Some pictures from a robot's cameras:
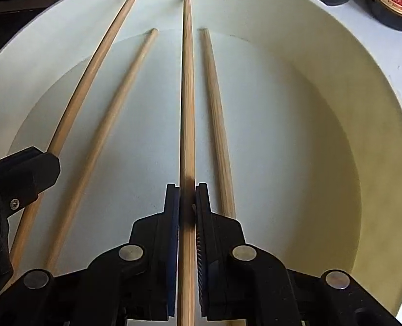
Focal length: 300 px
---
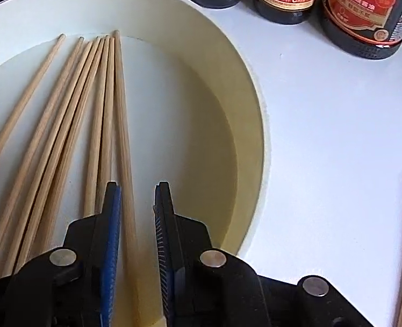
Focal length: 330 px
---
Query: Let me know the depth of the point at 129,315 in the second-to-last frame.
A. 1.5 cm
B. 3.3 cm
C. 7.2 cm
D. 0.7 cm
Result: C.
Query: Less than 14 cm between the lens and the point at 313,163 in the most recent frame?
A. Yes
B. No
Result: B.
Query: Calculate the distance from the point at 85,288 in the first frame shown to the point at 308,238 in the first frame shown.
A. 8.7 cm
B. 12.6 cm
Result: B.
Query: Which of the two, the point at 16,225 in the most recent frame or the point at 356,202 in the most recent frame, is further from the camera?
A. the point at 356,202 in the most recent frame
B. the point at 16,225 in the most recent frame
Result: A.
